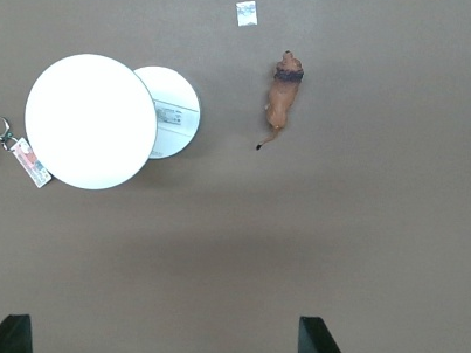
The left/right displacement of the lion statue at (285, 97) relative to the tool tip is twelve centimetres right.
The gripper-frame vertical offset from the gripper line to the lion statue at (285, 97) comes out to ten centimetres up.
Only counting the approach direction, the lion statue at (285, 97) is forward of the fingertip plane by thirty-nine centimetres.
